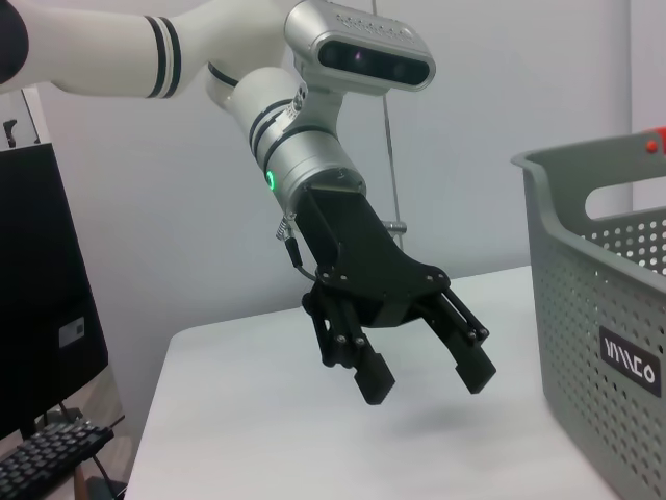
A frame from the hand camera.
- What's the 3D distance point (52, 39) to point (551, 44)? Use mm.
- 555 millimetres
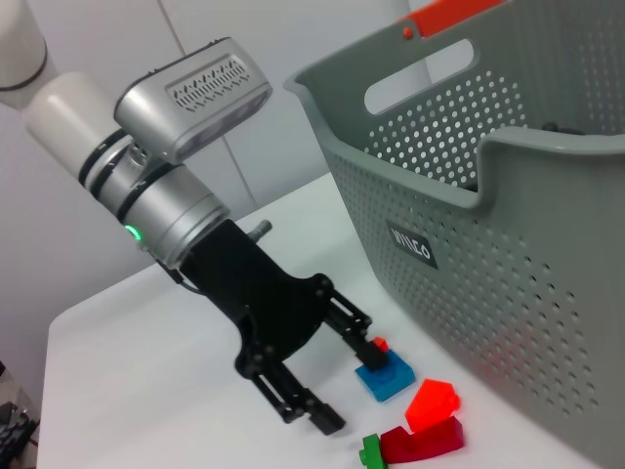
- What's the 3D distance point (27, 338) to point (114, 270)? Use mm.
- 139 millimetres
